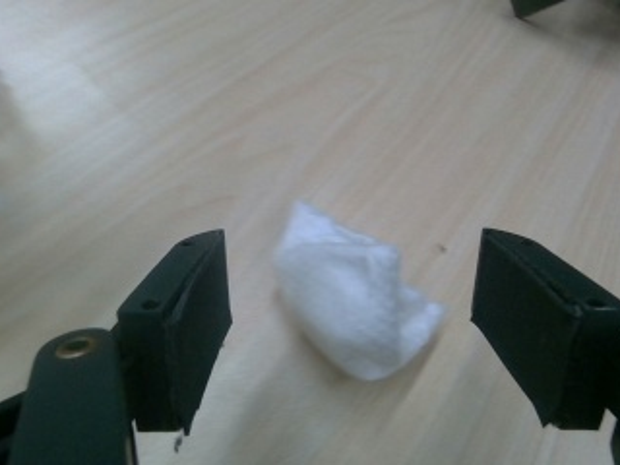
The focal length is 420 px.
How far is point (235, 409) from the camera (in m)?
0.144
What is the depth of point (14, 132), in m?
0.202
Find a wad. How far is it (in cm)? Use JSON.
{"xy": [351, 299], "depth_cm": 12.9}
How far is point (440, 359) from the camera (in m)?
0.159
